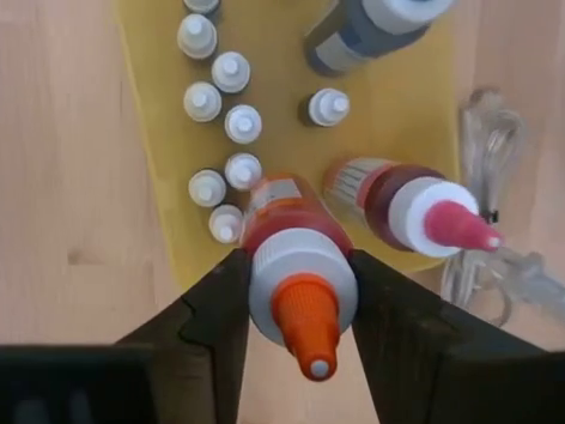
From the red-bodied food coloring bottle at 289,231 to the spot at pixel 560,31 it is 246 millimeters.
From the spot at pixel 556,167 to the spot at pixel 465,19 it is 112 millimeters.
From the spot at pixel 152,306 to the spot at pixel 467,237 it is 178 millimeters.
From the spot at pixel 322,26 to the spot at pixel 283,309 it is 141 millimeters.
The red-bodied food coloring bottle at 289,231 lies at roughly 106 millimeters from the camera.
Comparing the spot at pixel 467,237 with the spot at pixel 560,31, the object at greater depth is the spot at pixel 560,31.
